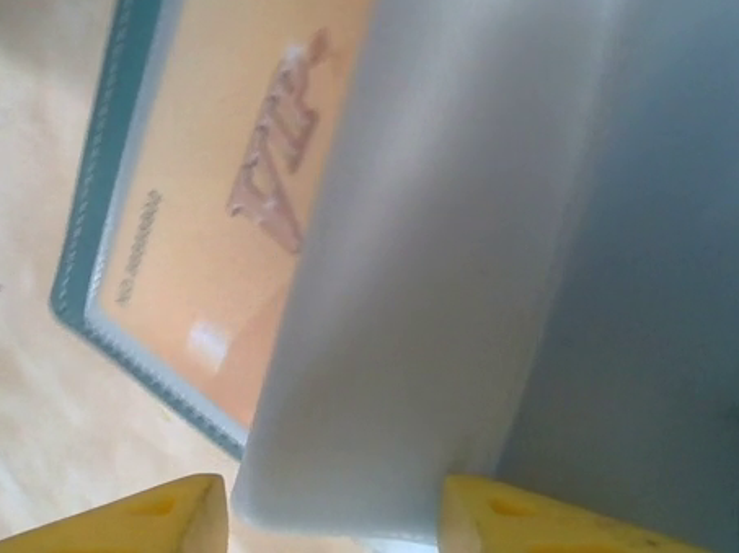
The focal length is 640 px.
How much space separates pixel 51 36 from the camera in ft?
0.447

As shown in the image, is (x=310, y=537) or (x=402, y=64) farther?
(x=310, y=537)

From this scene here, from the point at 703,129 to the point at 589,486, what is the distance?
2.05 inches

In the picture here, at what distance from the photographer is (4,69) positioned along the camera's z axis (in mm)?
146

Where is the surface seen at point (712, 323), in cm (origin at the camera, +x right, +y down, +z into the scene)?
(4.4, 0.6, 8.6)

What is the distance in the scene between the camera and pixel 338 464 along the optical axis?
0.297ft

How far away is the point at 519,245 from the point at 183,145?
6.5 centimetres

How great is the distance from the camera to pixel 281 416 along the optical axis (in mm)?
88

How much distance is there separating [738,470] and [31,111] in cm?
15.3

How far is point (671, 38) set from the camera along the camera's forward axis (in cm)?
8.2

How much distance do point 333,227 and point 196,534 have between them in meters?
0.041

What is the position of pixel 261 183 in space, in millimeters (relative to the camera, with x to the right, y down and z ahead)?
(-18, -16, 108)

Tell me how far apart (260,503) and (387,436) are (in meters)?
0.020

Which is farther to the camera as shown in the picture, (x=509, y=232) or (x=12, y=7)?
(x=12, y=7)

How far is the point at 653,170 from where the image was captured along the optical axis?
0.282ft

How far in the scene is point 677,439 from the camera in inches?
3.56

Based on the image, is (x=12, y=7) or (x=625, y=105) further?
(x=12, y=7)

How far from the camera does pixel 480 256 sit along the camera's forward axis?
0.086 meters

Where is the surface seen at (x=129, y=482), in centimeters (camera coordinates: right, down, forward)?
(-5.7, 4.9, 14.9)

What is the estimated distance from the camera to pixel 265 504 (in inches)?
3.57

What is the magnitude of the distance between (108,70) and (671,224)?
0.351ft
